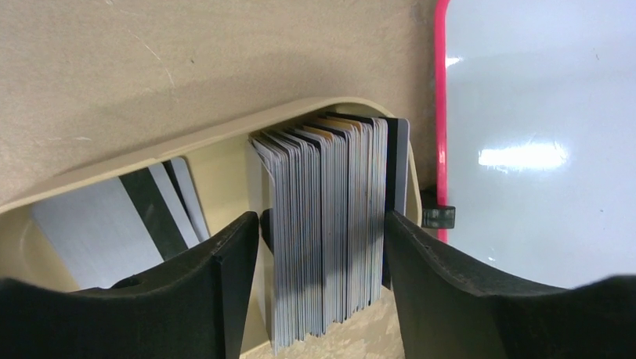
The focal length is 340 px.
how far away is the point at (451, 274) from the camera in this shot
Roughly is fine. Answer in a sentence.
The range from the camera to the point at (451, 274) is 8 centimetres.
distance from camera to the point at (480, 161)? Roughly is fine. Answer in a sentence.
The z-distance from the camera to the point at (480, 161) is 20 centimetres.
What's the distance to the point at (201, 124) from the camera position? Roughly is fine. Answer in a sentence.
The z-distance from the camera to the point at (201, 124) is 17 centimetres.
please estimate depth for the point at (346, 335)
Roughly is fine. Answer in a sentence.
The depth of the point at (346, 335) is 23 centimetres.
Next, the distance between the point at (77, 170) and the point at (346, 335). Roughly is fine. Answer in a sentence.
Between the point at (77, 170) and the point at (346, 335), the distance is 19 centimetres.
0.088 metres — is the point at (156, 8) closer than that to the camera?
nope
